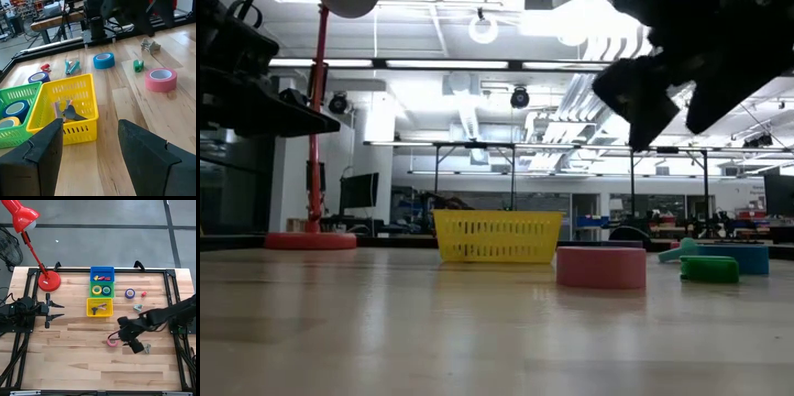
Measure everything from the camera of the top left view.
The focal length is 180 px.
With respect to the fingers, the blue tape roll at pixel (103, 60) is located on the right.
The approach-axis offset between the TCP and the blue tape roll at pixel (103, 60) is 41.9 cm.
